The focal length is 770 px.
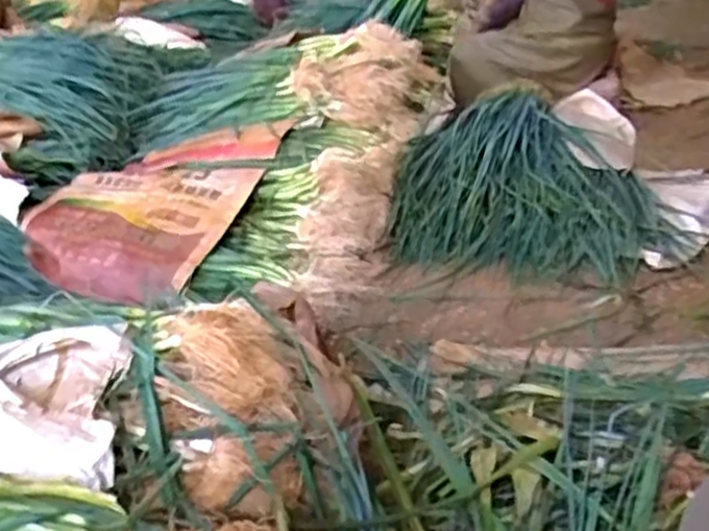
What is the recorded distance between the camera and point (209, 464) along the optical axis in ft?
2.153

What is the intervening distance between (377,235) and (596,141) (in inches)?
28.53

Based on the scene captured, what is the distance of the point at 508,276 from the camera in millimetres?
1740

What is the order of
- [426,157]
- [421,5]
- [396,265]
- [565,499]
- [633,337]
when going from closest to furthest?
1. [565,499]
2. [633,337]
3. [396,265]
4. [426,157]
5. [421,5]

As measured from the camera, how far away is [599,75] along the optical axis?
257.6cm

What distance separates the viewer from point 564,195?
1855 millimetres

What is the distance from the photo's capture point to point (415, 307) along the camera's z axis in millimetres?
1677

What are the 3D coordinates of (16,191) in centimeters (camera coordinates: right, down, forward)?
(-82.6, -18.1, 188.1)

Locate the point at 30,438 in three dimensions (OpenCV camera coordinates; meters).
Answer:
(-0.262, 0.140, 0.623)

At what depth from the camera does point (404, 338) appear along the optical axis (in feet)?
5.083

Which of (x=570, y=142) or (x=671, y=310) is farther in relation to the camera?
(x=570, y=142)

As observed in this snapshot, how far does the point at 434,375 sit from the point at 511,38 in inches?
58.74

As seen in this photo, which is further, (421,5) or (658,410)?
(421,5)

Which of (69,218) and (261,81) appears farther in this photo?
(261,81)

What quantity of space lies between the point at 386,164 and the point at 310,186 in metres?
0.220

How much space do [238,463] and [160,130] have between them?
163.2 centimetres

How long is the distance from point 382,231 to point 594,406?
34.28 inches

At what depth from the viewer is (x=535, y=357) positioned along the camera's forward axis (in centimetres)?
139.9

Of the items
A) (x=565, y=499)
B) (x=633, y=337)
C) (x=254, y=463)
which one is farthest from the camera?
(x=633, y=337)

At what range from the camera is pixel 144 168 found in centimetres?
197.6

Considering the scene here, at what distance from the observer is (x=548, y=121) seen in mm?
2049

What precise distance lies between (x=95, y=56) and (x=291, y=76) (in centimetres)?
63.1

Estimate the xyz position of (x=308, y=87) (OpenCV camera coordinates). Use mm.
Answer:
(-119, -457, 1978)
